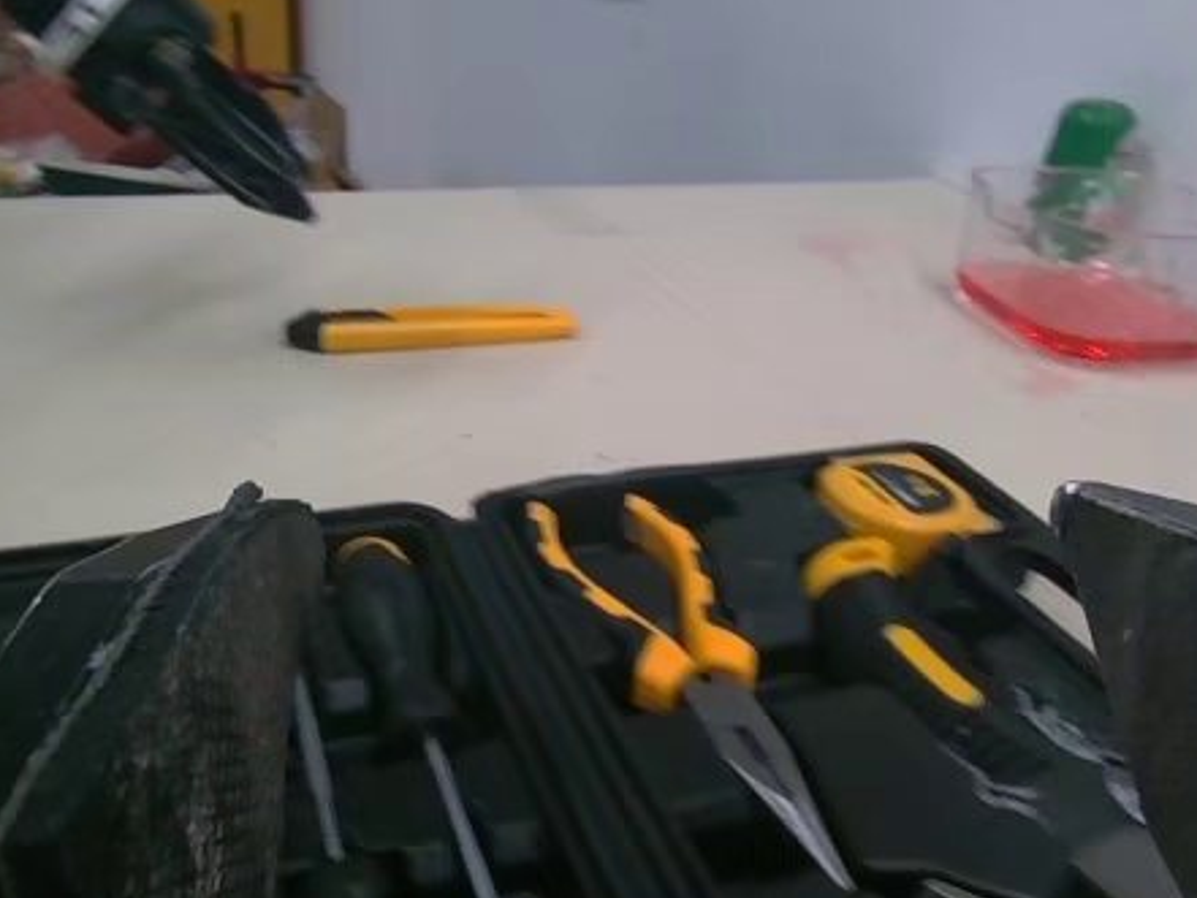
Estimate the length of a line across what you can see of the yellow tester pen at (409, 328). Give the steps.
Physical size ≈ 14.5 cm
Opposite edges: (286, 333), (576, 322)
Apparent size = √((576 − 286)² + (333 − 322)²) = 290 px
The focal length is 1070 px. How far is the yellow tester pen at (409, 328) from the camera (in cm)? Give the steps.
Depth = focal length × physical size ÷ apparent size = 1070 × 14.5 ÷ 290 = 53.5 cm
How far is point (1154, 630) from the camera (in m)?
0.083
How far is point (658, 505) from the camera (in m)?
0.372
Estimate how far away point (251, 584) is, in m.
0.079
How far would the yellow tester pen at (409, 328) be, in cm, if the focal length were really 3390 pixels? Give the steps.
Depth = focal length × physical size ÷ apparent size = 3390 × 14.5 ÷ 290 = 169.5 cm
